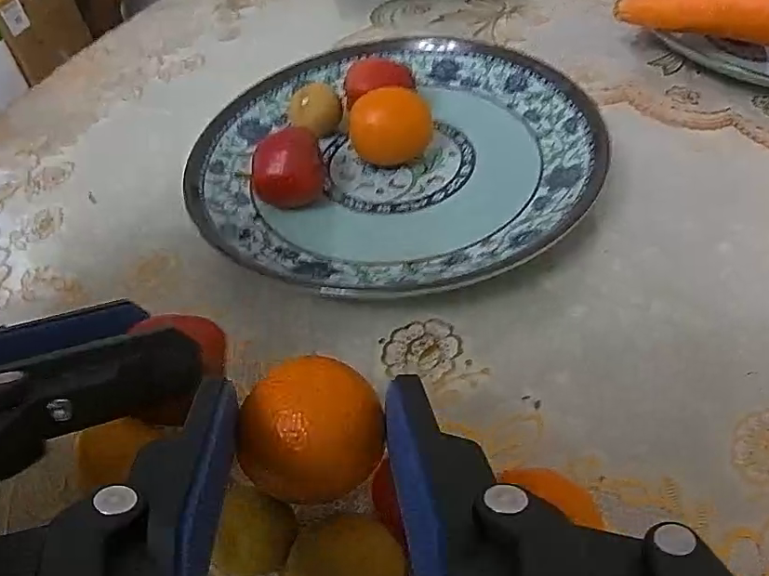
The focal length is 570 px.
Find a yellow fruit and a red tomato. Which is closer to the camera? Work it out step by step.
Yellow fruit: at (347, 566), depth ≈ 11.3 cm
Red tomato: at (285, 160), depth ≈ 21.3 cm
Depths: 11.3 < 21.3
Closer to the camera: yellow fruit
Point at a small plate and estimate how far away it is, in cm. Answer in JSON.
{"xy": [511, 168], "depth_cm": 21.8}
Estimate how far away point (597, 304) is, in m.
0.172
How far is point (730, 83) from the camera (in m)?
0.243
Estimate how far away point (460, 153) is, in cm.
23.2
